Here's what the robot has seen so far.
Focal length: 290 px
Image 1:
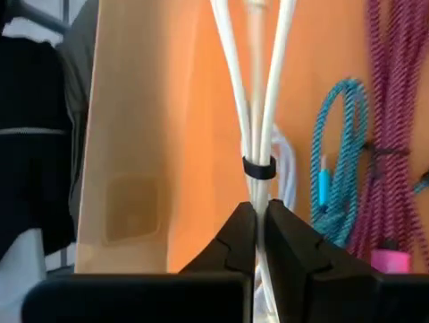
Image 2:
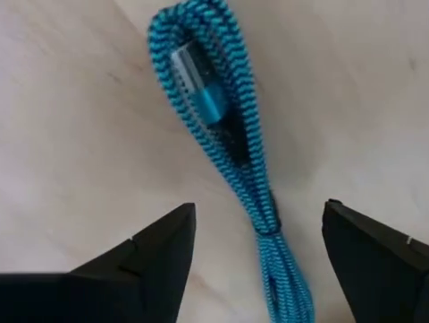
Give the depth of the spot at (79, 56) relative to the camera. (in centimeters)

10.8 centimetres.

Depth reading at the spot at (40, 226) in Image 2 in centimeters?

15.8 centimetres.

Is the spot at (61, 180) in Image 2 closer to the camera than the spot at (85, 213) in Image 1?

Yes.

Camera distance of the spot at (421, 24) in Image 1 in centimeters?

12.1 centimetres.

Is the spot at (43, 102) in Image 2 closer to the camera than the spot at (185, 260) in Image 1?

Yes.

